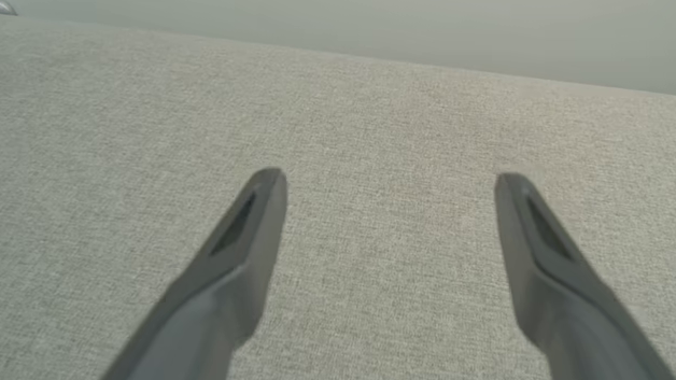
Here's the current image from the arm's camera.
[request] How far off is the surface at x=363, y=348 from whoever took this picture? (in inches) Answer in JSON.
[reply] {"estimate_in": 9.4}
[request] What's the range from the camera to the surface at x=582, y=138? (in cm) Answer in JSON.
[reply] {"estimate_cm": 35.9}
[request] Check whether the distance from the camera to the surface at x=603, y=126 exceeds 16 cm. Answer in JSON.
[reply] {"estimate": true}
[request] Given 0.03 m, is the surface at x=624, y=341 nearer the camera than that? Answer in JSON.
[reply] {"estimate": false}
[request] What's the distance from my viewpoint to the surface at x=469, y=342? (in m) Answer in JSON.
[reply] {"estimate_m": 0.240}
